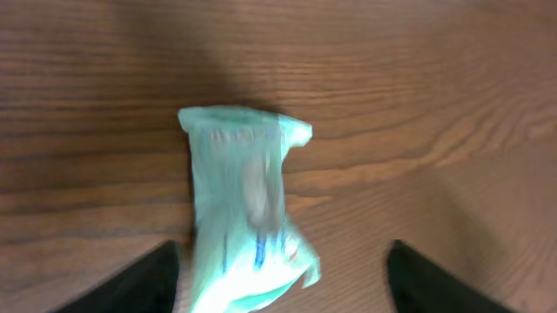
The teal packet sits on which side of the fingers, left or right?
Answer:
Left.
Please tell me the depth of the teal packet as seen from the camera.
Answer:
153 mm.
